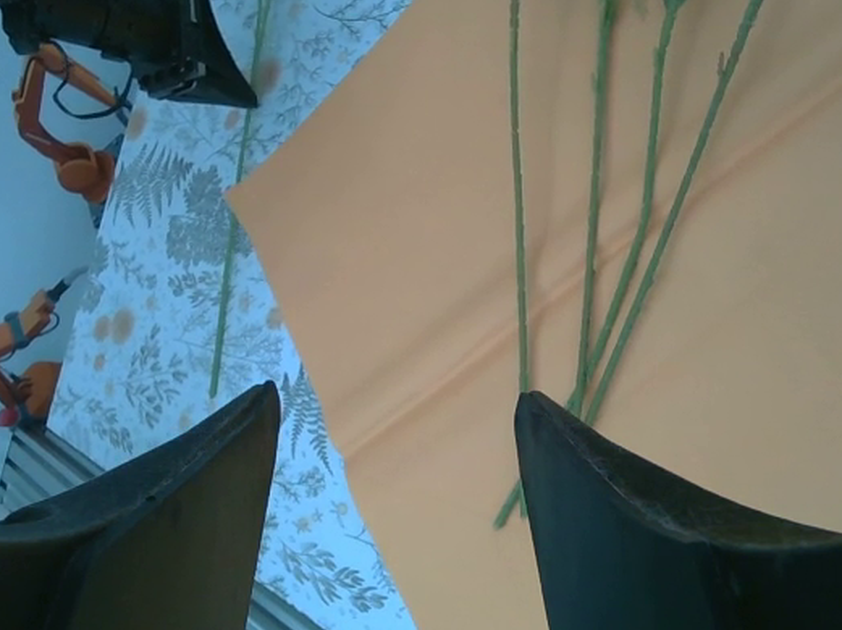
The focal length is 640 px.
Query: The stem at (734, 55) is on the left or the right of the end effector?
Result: Right
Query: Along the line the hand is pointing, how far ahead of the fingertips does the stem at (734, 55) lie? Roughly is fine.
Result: Approximately 26 cm
